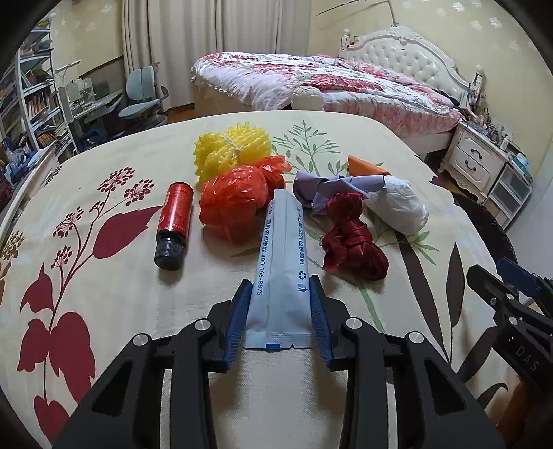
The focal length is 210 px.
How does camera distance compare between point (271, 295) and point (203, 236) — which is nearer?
point (271, 295)

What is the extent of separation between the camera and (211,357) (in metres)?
0.063

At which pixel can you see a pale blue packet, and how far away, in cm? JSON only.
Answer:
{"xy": [282, 263], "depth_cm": 11.3}

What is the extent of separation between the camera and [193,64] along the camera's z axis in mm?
1841

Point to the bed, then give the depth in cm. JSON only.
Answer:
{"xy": [311, 79], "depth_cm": 57.9}

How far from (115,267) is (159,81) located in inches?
110.09

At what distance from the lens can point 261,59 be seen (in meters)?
1.475

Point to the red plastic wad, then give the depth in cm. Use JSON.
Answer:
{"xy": [235, 200], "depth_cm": 12.5}

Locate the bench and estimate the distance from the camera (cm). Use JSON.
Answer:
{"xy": [104, 294], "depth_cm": 11.5}

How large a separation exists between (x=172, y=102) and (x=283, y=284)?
116.52 inches

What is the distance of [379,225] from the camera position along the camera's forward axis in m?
0.167

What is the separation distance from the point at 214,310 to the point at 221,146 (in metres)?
0.129

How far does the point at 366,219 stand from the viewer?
0.560ft

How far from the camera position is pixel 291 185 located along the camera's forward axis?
0.194 metres

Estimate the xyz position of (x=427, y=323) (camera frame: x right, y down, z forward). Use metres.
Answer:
(0.104, 0.064, 0.111)

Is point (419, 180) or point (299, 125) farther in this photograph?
point (299, 125)

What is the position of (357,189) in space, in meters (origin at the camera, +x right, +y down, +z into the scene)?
(0.057, -0.030, 0.141)

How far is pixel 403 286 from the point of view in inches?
5.14

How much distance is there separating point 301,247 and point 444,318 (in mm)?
125

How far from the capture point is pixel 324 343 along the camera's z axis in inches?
2.91

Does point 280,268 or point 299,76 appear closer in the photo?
point 280,268
